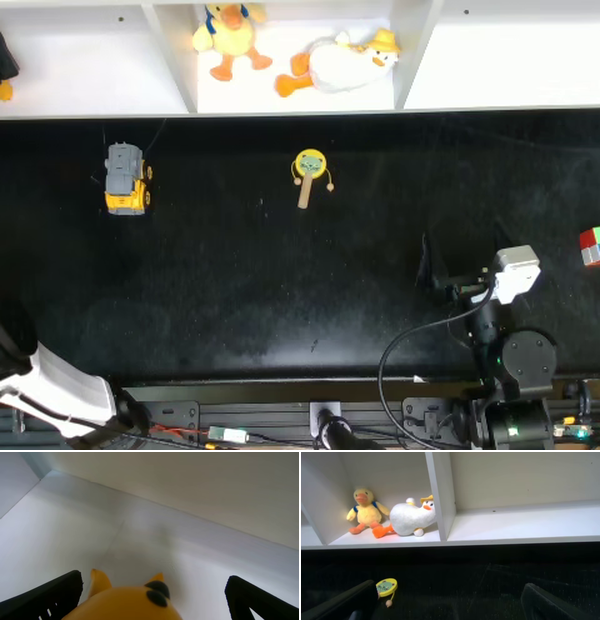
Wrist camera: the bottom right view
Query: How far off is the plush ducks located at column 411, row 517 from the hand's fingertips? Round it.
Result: 27 cm.
